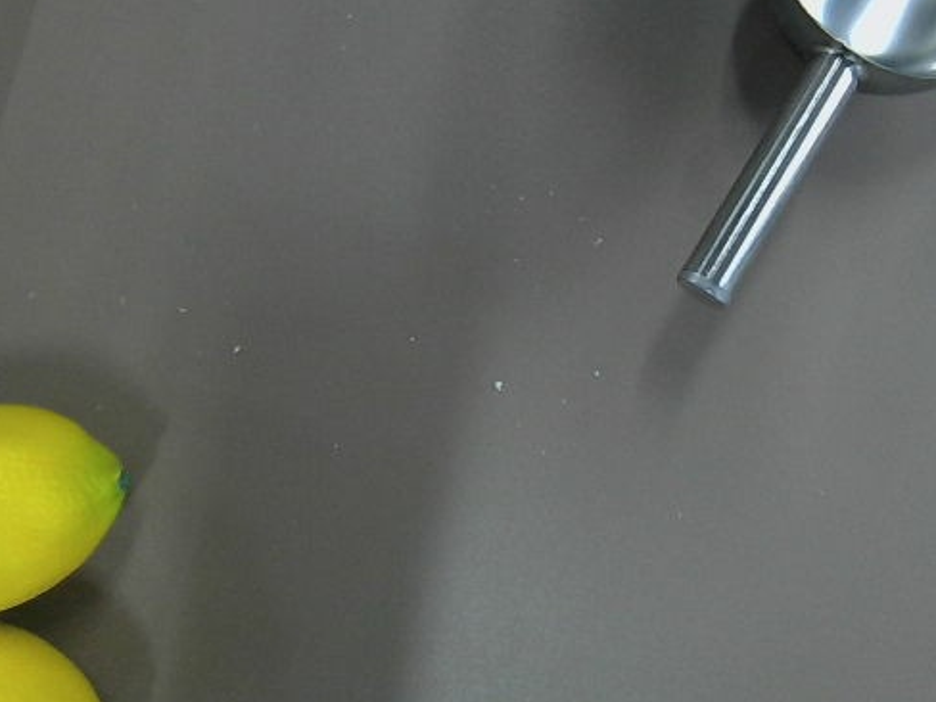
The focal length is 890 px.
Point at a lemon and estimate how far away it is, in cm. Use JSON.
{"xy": [45, 490], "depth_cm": 28.1}
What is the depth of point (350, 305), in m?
0.33
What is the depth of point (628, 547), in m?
0.33
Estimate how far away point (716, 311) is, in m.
0.34
